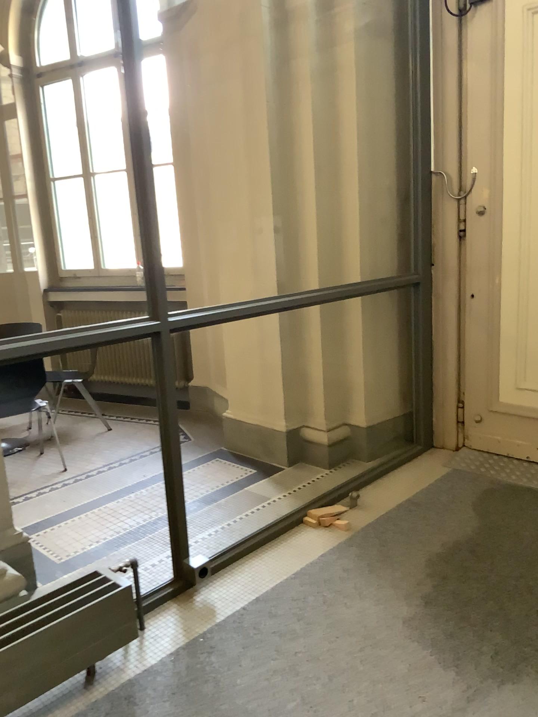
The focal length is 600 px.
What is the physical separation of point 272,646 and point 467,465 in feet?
6.47

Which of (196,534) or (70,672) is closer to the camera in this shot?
(70,672)

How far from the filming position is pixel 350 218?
3.62 meters

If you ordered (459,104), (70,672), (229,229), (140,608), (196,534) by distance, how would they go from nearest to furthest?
1. (70,672)
2. (140,608)
3. (196,534)
4. (459,104)
5. (229,229)

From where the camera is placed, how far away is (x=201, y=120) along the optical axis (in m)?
4.44

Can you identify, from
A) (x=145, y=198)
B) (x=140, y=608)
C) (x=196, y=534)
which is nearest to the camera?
(x=145, y=198)

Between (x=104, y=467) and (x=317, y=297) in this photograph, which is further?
(x=104, y=467)

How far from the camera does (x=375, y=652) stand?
2084 mm

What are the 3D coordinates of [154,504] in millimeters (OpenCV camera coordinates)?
(-658, 838, 3391)

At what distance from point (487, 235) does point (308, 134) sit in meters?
1.21

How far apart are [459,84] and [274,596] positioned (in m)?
2.96

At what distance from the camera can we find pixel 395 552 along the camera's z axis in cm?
272

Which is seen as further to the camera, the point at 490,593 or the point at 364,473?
the point at 364,473

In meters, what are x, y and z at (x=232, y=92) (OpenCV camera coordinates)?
(-0.22, -1.58, 3.58)

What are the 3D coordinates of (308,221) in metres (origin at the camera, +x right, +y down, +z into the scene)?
(0.23, -0.81, 3.59)

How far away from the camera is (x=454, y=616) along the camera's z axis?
2248 millimetres

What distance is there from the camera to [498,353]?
142 inches

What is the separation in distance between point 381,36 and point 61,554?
131 inches

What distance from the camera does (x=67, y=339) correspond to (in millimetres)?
2041

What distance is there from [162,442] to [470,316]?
219 centimetres

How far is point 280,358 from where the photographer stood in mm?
3740

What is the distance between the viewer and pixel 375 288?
3.44 metres

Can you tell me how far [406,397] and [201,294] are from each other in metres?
1.83
